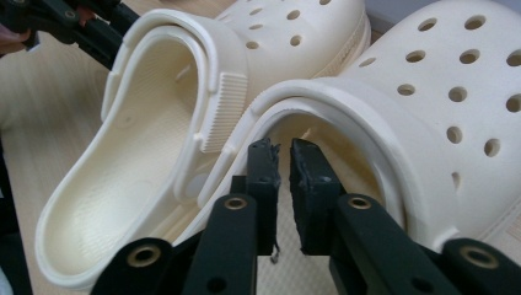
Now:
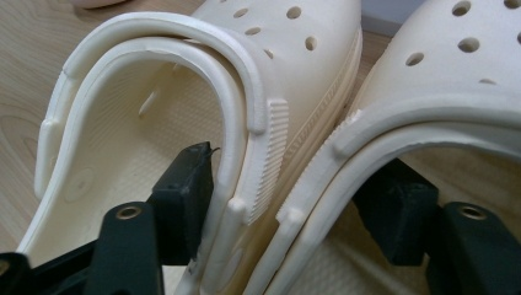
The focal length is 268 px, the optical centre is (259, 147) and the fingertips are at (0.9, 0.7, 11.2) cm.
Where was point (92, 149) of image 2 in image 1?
[138, 96]
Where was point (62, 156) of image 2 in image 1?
[118, 96]
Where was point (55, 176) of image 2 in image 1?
[113, 109]
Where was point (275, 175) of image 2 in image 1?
[232, 125]
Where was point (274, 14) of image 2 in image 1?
[278, 14]
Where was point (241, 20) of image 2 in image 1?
[252, 17]
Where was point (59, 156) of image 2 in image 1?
[116, 96]
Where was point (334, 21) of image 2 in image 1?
[323, 25]
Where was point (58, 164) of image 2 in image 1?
[115, 101]
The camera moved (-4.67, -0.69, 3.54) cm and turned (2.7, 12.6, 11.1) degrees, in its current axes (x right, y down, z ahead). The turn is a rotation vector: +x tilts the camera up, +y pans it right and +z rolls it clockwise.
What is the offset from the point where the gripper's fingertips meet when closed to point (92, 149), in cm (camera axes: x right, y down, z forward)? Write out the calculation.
In image 1: (138, 96)
Lens distortion: small
Without the rotation = (138, 96) rotated by (-2.7, -12.6, -11.1) degrees = (51, 136)
Disparity in x = 51 - 92 = -41 px
Pixels from centre = 51 - 259 = -208 px
Depth = (focal length × move right - pixels from centre × move ahead) / disparity = (268 × (-4.67) - (-208) × 3.54) / (-41) = (-1251.56 - (-736.32)) / (-41) = -515.24 / (-41) = 12.6 cm
Right of the camera = (x - centre x) × depth / focal length = (92 - 259) × 12.6 / 268 = -7.9 cm
Down from the camera = (y - centre y) × depth / focal length = (149 - 147) × 12.6 / 268 = 0.1 cm
From the fingertips = (right, down, depth) - fingertips = (-7.9, 0.1, 12.6) - (0.9, 0.7, 11.2) = (-8.8, -0.6, 1.4) cm
If I closed now, would that point be between the fingertips? no
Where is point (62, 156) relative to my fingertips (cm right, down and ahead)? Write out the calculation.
In image 1: (118, 96)
Lens distortion: small
Without the rotation = (118, 96) rotated by (-2.7, -12.6, -11.1) degrees = (25, 140)
Disparity in x = 25 - 62 = -37 px
Pixels from centre = 25 - 259 = -234 px
Depth = (focal length × move right - pixels from centre × move ahead) / disparity = (268 × (-4.67) - (-234) × 3.54) / (-37) = (-1251.56 - (-828.36)) / (-37) = -423.2 / (-37) = 11.4 cm
Right of the camera = (x - centre x) × depth / focal length = (62 - 259) × 11.4 / 268 = -8.4 cm
Down from the camera = (y - centre y) × depth / focal length = (156 - 147) × 11.4 / 268 = 0.4 cm
From the fingertips = (right, down, depth) - fingertips = (-8.4, 0.4, 11.4) - (0.9, 0.7, 11.2) = (-9.3, -0.3, 0.2) cm
If I closed now, would that point be between the fingertips? no
